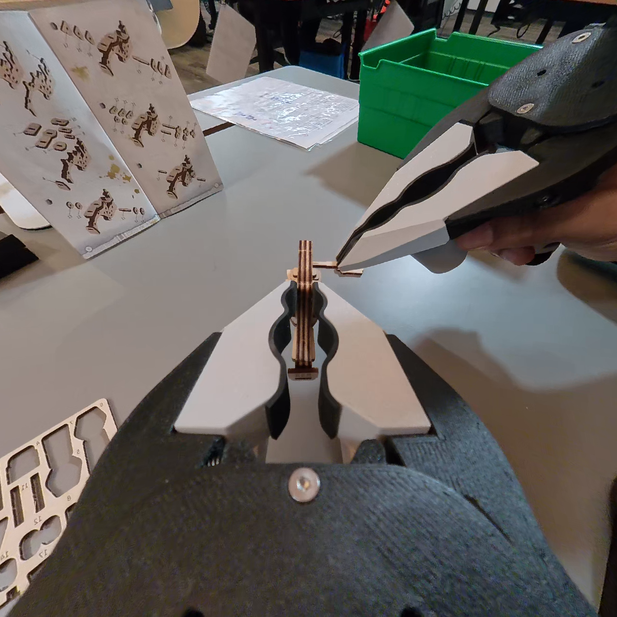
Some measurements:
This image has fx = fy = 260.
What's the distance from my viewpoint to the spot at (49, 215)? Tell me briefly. It's roughly 0.233 meters from the lens.
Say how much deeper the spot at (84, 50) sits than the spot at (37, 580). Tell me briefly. 0.175 meters more distance.
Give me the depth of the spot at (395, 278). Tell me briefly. It's about 0.254 meters away.
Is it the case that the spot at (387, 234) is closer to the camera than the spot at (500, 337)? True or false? true
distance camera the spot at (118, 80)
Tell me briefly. Maybe 0.235 meters.
